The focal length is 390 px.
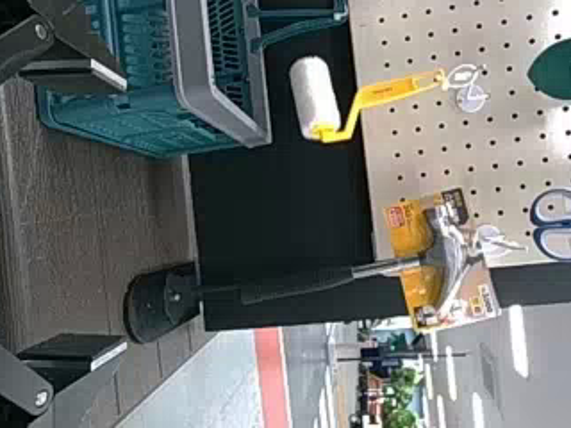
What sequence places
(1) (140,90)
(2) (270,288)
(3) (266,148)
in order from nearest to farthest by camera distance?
(1) (140,90)
(2) (270,288)
(3) (266,148)

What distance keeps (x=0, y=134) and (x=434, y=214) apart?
15.12 inches

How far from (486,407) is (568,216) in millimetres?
3259

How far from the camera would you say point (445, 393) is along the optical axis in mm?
3047

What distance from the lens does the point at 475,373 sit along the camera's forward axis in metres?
2.971

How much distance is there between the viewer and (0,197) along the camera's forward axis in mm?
292

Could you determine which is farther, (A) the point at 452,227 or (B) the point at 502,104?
(B) the point at 502,104

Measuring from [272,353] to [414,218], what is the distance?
6.095 feet

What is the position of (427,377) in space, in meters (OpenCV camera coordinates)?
(1.161, 1.337, 3.108)

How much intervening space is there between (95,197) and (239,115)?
16.5 centimetres

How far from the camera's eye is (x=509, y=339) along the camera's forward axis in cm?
286.1

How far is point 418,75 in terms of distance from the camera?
402mm

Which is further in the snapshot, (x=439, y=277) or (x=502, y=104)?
(x=502, y=104)

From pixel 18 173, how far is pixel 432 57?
0.460 meters

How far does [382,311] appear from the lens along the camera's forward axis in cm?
51.4

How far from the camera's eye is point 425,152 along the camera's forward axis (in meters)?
0.480

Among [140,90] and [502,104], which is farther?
[502,104]

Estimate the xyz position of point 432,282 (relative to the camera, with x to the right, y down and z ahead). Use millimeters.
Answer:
(154, 72, 397)

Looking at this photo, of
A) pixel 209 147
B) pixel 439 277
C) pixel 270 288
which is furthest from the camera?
pixel 209 147

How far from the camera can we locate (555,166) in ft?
1.470

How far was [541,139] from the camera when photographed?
0.451 metres

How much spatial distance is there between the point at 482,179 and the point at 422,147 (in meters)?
0.084

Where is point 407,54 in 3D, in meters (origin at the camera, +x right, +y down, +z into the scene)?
(0.155, -0.203, 0.481)
